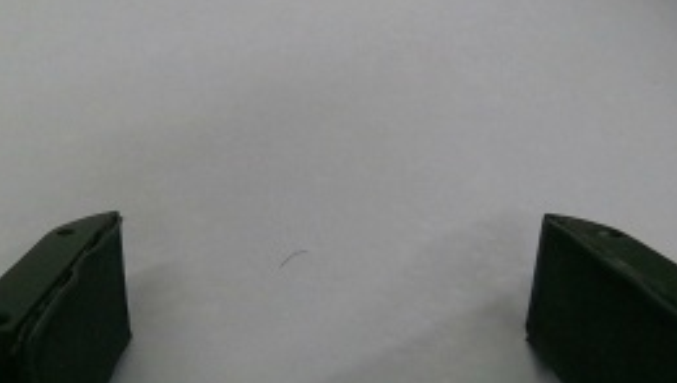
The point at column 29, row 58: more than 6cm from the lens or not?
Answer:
Yep
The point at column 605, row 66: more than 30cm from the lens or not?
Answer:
Nope
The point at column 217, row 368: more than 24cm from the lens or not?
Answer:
Nope
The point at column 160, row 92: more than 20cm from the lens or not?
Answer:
Nope
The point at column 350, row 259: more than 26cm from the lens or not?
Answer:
Nope
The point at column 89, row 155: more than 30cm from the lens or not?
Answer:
Nope
